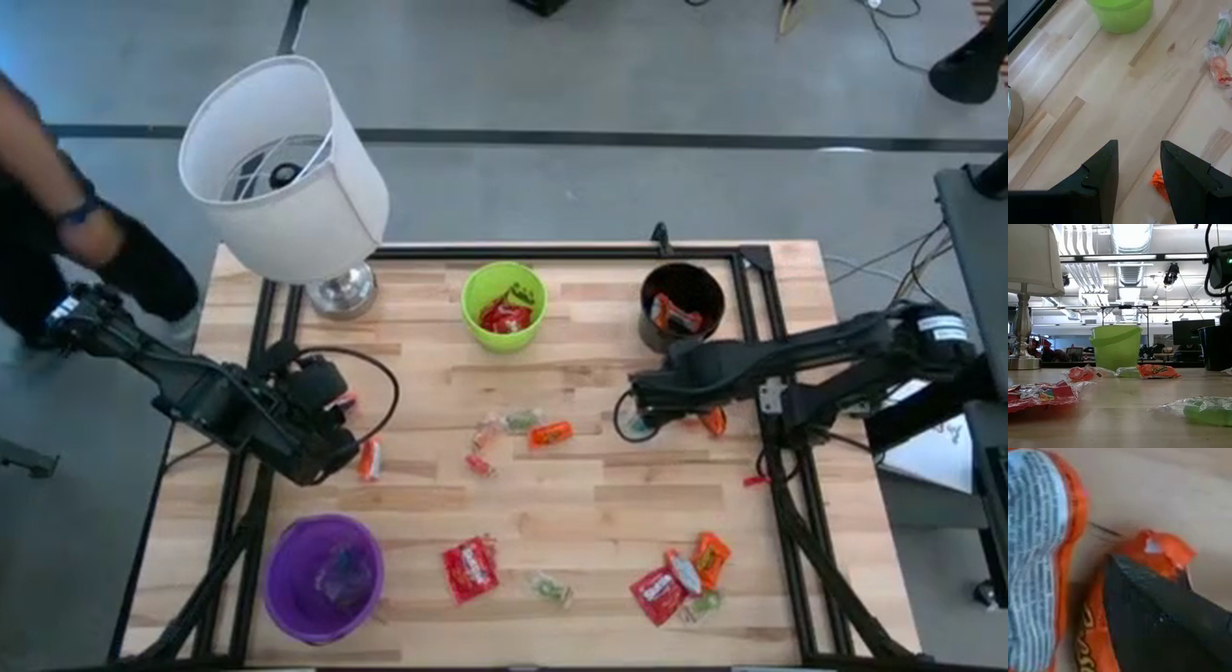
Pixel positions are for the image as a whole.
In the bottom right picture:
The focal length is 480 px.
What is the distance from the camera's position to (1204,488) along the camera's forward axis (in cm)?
16.9

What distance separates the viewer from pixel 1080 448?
5.79 inches

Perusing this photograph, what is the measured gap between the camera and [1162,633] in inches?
3.39

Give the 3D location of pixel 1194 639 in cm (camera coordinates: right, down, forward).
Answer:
(1.0, 1.1, 7.7)

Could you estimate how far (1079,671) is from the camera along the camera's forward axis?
0.16 meters

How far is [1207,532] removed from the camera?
0.571 feet

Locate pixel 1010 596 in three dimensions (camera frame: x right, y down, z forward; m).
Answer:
(-0.030, 0.010, 0.129)

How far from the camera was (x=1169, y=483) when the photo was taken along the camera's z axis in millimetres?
163

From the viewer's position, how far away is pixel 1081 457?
14.8 cm

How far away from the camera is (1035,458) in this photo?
12.3cm

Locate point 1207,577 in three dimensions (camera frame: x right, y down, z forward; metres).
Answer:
(0.029, 0.005, 0.178)

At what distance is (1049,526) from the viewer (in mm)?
126
